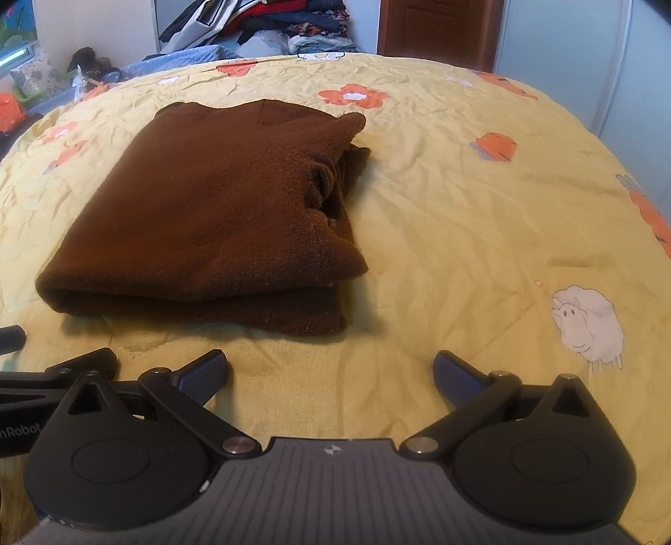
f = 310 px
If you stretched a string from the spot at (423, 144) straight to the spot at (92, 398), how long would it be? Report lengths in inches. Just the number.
13.0
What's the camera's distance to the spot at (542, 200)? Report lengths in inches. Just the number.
9.4
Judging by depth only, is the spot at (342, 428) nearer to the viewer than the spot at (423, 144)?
Yes.
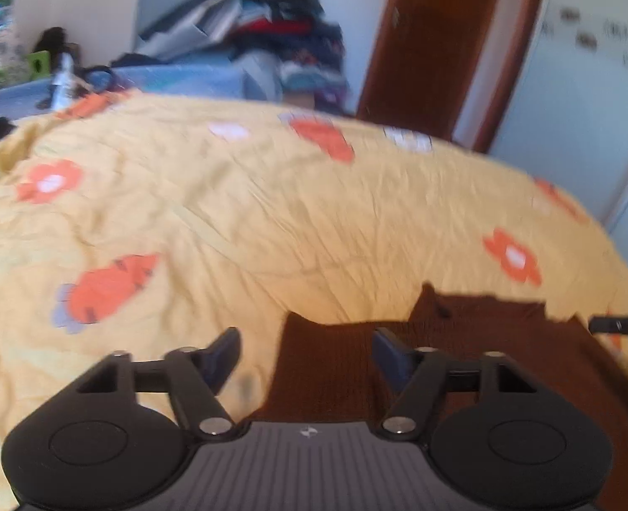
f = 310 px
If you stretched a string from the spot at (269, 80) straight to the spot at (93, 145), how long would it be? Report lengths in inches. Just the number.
59.4
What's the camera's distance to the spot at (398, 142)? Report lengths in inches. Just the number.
20.6
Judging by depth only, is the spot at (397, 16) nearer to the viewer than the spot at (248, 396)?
No.
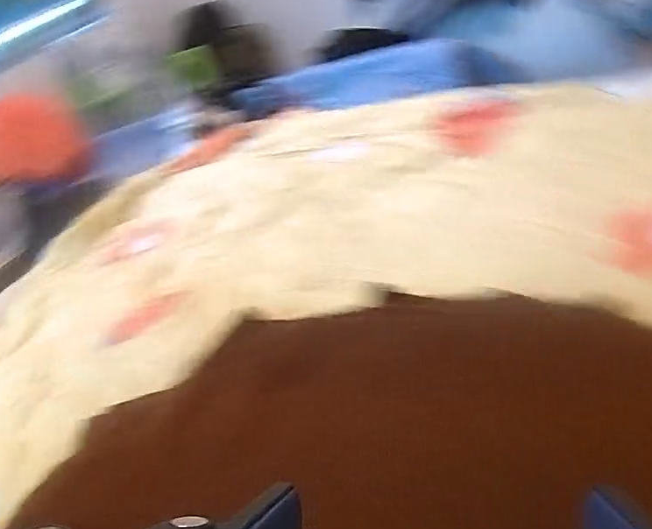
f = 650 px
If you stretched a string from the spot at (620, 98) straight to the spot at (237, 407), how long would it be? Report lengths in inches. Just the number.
19.3
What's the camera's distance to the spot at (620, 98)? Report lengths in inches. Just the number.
23.9
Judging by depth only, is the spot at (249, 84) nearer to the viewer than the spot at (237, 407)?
No.
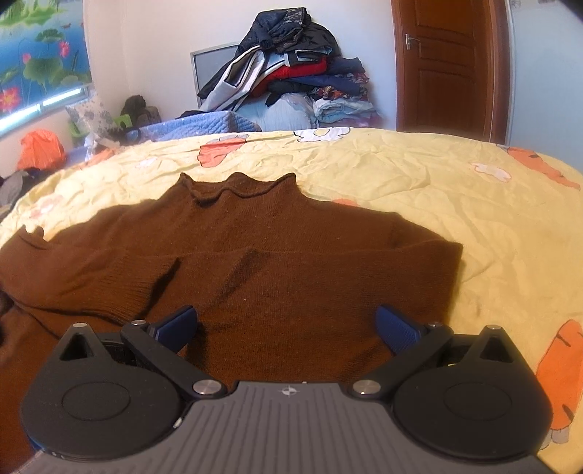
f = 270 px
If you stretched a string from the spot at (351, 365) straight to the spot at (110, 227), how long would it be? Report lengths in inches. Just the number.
11.7
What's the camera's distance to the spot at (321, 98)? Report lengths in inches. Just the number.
65.4
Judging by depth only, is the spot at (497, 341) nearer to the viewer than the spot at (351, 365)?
Yes.
